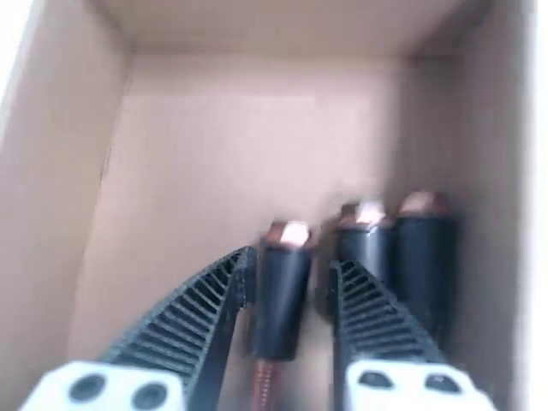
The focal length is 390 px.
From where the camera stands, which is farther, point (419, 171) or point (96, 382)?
point (419, 171)

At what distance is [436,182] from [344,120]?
0.044 metres

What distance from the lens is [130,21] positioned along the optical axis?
16.3cm

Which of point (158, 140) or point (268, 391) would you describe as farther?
point (158, 140)

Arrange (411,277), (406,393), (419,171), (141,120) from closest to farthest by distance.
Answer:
(406,393)
(411,277)
(419,171)
(141,120)

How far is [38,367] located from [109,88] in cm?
11.8

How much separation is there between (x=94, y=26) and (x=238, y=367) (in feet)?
0.494

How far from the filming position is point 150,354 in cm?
8.6

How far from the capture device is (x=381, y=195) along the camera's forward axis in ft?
0.490

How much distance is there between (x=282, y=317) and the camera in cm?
13.0

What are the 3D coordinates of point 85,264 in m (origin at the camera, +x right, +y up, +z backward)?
(-0.082, -0.024, -0.161)

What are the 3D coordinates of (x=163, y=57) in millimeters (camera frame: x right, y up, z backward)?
(-55, 69, -180)

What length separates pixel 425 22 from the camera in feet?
0.465

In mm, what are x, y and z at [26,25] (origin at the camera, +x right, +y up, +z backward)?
(-88, 62, -132)

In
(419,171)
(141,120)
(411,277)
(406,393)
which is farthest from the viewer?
(141,120)

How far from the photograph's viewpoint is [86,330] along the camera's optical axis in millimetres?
154

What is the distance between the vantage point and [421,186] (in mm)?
148

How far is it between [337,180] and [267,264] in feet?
0.149

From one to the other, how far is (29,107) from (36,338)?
0.084 meters

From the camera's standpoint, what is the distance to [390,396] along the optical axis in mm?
72

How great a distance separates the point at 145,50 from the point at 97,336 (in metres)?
0.127

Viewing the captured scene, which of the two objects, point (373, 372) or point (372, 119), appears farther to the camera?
point (372, 119)

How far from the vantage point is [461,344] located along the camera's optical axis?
127 millimetres
